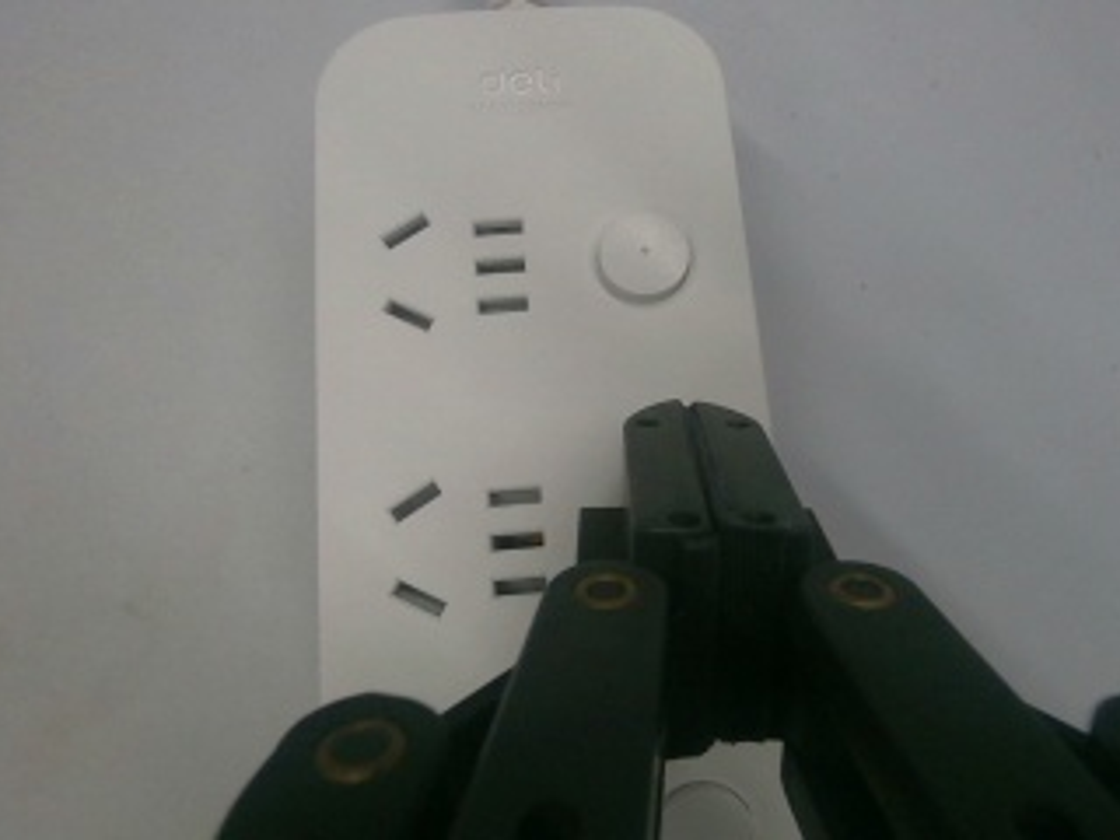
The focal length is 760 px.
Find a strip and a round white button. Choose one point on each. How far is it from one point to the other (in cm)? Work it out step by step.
Strip: pixel (537, 316), depth ~ 11.6 cm
Round white button: pixel (642, 257), depth ~ 11.8 cm
Difference in the image plane ~ 1.9 cm
Depth difference = 11.8 - 11.6 = 0.2 cm
Distance = sqrt(difference in the image plane**2 + depth difference**2) = sqrt(1.9**2 + 0.2**2) = 1.9 cm
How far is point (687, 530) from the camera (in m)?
0.07
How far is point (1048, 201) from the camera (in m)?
0.16
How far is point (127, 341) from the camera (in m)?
0.14
